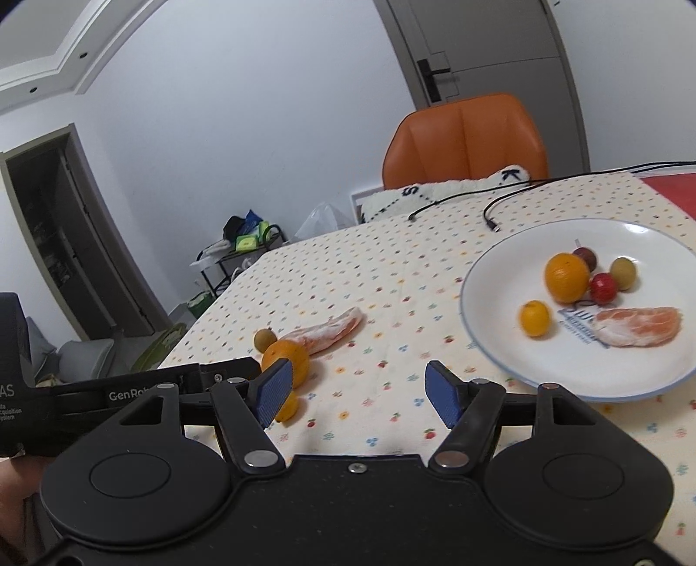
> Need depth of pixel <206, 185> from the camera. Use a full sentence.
The distance from the camera to pixel <206, 185> is 192.8 centimeters.
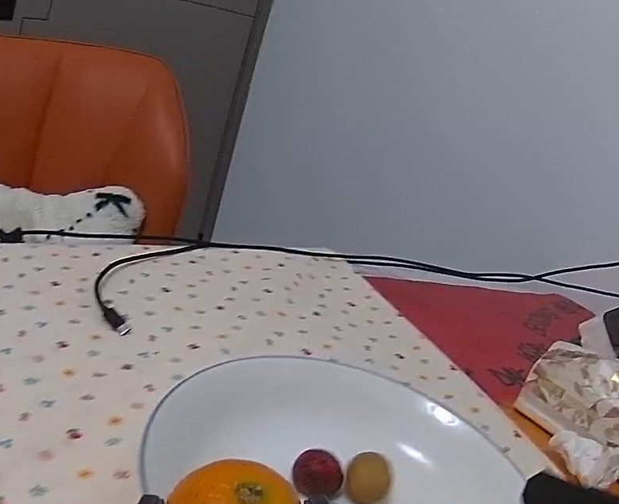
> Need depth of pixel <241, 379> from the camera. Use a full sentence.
The distance from the camera to pixel <241, 379> is 30.0 centimeters.
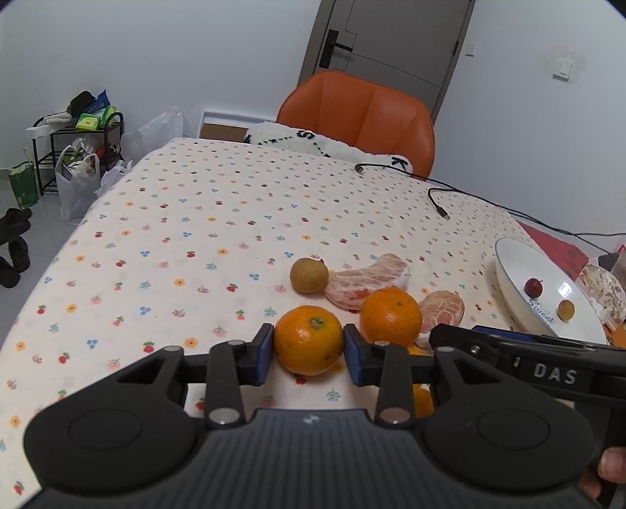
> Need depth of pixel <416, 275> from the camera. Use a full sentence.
The distance from the camera to pixel <416, 275> is 26.3 centimeters.
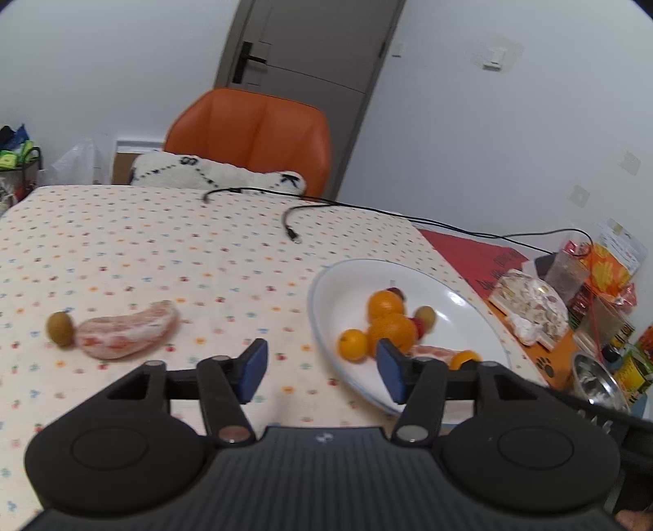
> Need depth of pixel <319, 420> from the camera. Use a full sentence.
The distance from the camera to pixel <319, 420> is 19.4 centimeters.
